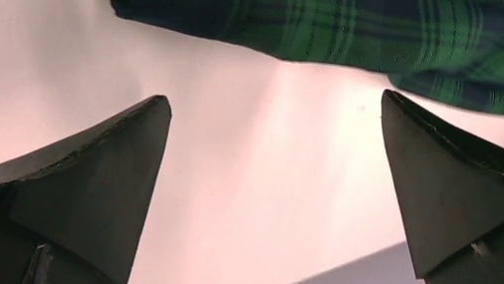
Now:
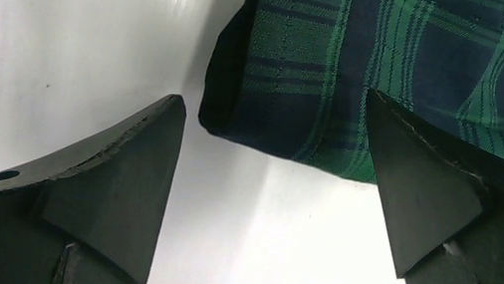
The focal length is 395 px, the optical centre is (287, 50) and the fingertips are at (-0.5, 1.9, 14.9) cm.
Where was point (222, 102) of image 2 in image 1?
out of view
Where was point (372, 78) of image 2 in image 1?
out of view
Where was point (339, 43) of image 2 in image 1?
out of view
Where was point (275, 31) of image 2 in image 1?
out of view
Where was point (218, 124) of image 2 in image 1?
[124, 5]
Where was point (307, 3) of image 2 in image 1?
out of view
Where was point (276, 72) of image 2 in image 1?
out of view
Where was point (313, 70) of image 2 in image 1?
out of view
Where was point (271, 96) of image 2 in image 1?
out of view
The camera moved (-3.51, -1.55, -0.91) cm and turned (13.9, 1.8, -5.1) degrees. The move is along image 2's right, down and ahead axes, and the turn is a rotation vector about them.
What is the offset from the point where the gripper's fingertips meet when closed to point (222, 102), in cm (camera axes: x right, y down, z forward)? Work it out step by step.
In image 1: out of view, so can't triangulate
Depth by eye ≈ 15.8 cm
Right of the camera = (x - centre x) * depth / focal length = (222 - 287) * 15.8 / 395 = -2.6 cm
Down from the camera = (y - centre y) * depth / focal length = (102 - 50) * 15.8 / 395 = 2.1 cm
Offset = (right, down, depth) - fingertips = (-2.6, 2.1, 15.8) - (-0.5, 1.9, 14.9) = (-2.1, 0.2, 0.9) cm
Between the fingers? maybe
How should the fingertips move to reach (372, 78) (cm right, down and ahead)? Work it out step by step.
In image 1: out of view, so can't triangulate
Depth by eye ≈ 18.2 cm
Right of the camera = (x - centre x) * depth / focal length = (372 - 287) * 18.2 / 395 = 3.9 cm
Down from the camera = (y - centre y) * depth / focal length = (78 - 50) * 18.2 / 395 = 1.3 cm
Offset = (right, down, depth) - fingertips = (3.9, 1.3, 18.2) - (-0.5, 1.9, 14.9) = (4.4, -0.6, 3.3) cm
Between the fingers? no
